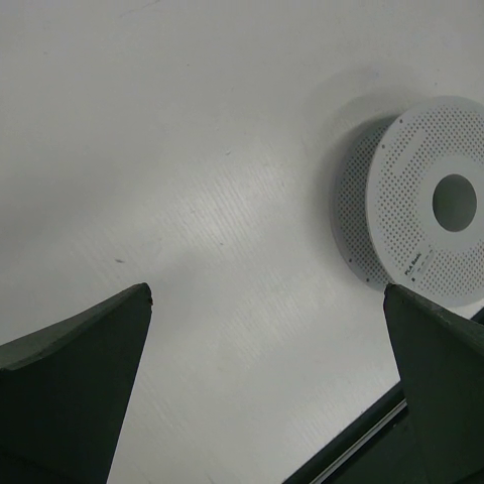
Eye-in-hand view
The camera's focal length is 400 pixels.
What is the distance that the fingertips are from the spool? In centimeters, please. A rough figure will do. 32
